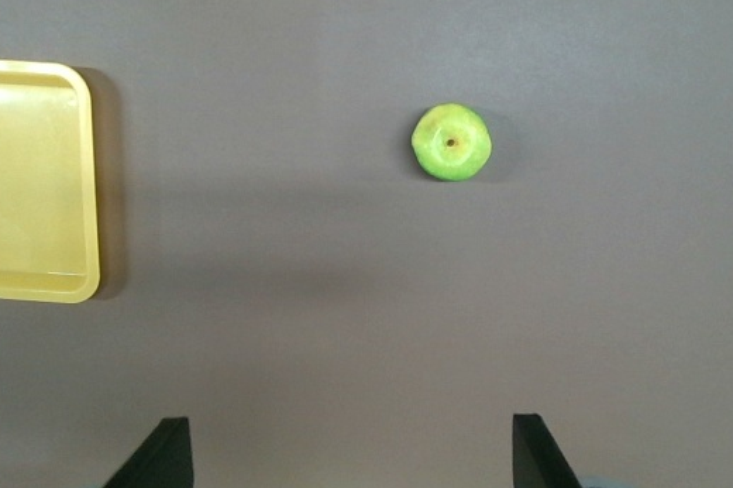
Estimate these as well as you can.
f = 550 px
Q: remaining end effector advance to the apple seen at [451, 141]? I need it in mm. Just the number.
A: 376
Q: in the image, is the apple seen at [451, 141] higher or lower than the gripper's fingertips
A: higher
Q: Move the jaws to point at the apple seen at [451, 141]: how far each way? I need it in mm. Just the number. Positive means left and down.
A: (-76, -99)
